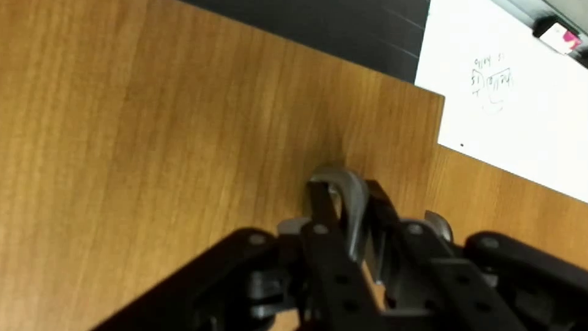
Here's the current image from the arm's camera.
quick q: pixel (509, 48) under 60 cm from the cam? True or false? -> False.
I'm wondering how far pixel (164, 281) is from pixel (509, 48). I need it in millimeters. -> Around 1325 mm.
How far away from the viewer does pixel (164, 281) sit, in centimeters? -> Around 10.1 cm.
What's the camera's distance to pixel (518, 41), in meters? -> Around 1.253 m.
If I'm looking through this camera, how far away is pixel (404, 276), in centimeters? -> Around 12.1 cm.
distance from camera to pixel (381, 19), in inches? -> Around 28.5 in.
